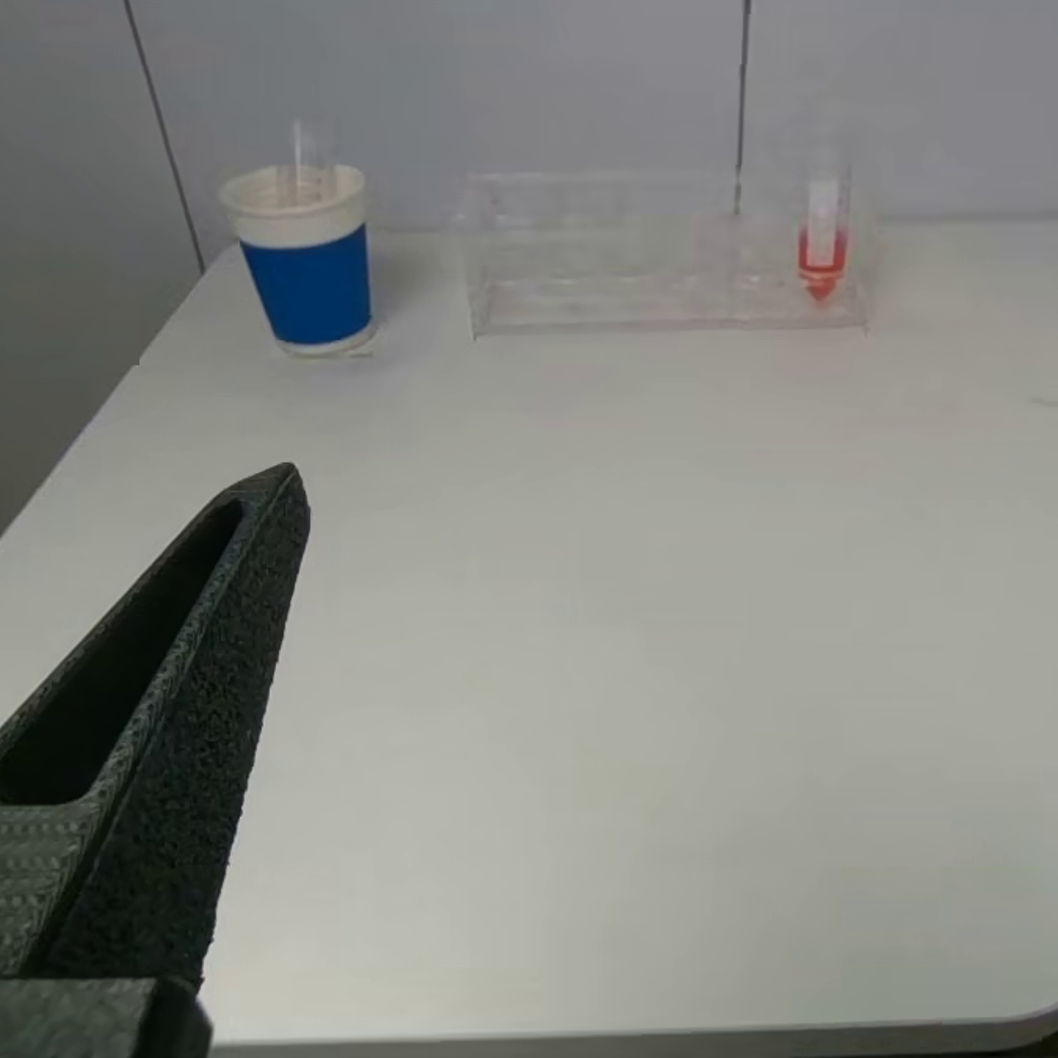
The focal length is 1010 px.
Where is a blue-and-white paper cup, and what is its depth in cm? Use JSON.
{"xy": [303, 240], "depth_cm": 55.1}
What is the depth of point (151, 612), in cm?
9.3
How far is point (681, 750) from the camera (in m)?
0.357
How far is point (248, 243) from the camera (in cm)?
55.7
